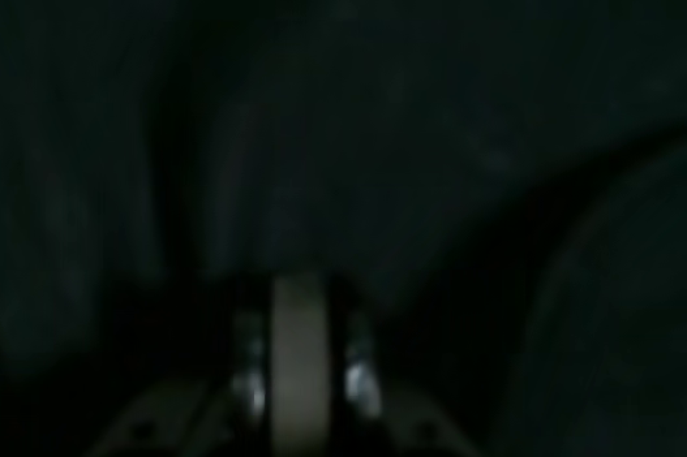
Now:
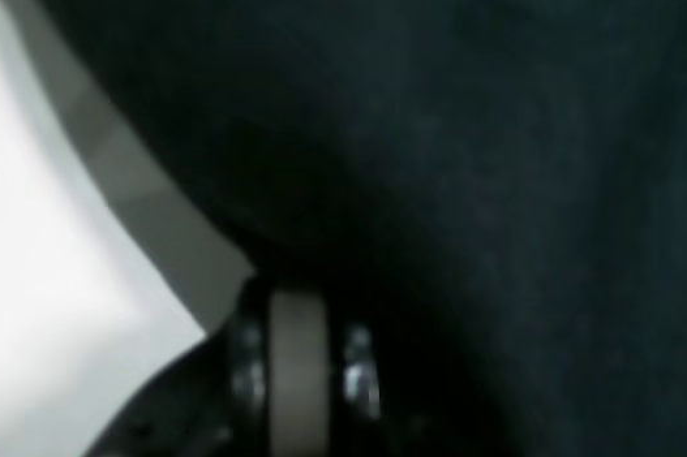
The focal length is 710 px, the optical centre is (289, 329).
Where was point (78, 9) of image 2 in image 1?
moved
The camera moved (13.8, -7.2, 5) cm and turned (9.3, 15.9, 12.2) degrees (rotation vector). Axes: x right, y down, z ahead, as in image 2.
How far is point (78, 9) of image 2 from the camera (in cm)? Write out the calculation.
In image 1: it moved, so can't triangulate
Depth by eye: about 10.8 cm
